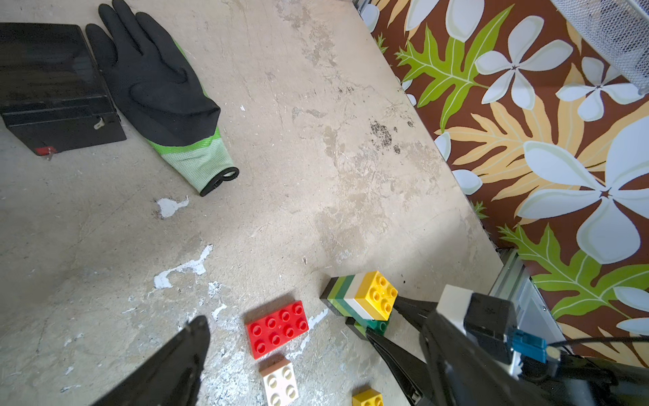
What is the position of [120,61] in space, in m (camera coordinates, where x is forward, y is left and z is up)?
(0.257, 0.227, 0.146)

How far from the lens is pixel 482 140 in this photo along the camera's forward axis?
53.8 centimetres

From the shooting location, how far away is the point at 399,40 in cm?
60.8

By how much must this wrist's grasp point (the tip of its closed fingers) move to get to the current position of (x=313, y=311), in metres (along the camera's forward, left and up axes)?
(0.194, 0.010, -0.083)

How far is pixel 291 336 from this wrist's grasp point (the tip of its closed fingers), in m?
0.177

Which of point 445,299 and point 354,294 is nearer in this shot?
point 445,299

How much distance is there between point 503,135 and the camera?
0.504 meters

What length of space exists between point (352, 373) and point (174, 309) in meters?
0.220

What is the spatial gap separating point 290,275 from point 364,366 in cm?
14.9

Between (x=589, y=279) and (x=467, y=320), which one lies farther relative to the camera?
(x=589, y=279)

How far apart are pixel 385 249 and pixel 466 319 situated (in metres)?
0.210

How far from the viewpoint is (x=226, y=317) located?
244 mm

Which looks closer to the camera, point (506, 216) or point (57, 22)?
point (57, 22)

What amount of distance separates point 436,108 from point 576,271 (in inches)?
17.76

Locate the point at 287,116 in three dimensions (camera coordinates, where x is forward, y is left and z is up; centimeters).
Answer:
(36.8, 5.6, 12.4)

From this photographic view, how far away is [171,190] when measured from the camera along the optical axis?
0.845 ft

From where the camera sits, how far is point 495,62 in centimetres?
47.4

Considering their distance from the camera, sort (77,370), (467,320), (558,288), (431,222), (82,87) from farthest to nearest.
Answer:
1. (558,288)
2. (431,222)
3. (82,87)
4. (77,370)
5. (467,320)

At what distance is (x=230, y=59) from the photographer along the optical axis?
35.2 cm

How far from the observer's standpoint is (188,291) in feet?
0.773

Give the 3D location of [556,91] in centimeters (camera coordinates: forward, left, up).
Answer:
(42.0, -43.4, 18.6)

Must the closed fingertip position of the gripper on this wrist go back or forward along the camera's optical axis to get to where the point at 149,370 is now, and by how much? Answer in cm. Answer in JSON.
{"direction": "back", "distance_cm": 2.9}

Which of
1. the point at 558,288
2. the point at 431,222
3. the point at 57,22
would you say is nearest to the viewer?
the point at 57,22

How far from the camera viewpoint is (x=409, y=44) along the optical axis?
23.27 inches

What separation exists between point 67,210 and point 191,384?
0.774 feet

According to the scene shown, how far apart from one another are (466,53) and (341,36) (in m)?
0.282

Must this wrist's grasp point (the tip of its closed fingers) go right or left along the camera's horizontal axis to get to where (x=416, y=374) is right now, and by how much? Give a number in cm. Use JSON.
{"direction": "right", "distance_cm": 8.7}
